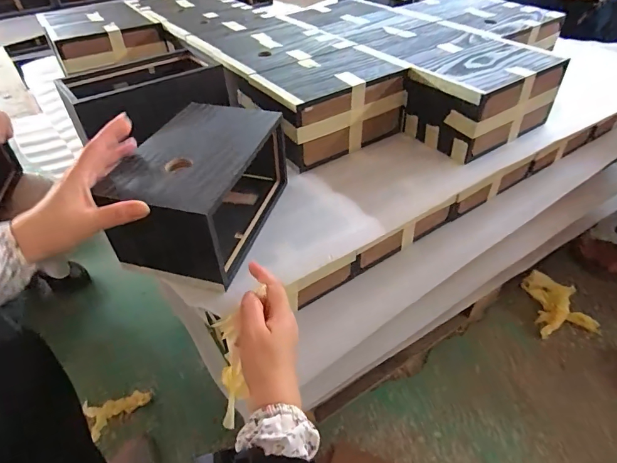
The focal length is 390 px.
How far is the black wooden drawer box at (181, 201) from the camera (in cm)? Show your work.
Edges: (92, 188), (283, 188)
Physical size ≈ 23.4 cm
Size in the image = 283 - 92 = 191 px
Depth = focal length · physical size / size in the image = 390 · 23.4 / 191 = 47.8 cm
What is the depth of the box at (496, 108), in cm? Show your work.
Edges: (405, 80), (562, 80)
Physical size ≈ 26.3 cm
Size in the image = 562 - 405 = 157 px
Depth = focal length · physical size / size in the image = 390 · 26.3 / 157 = 65.3 cm
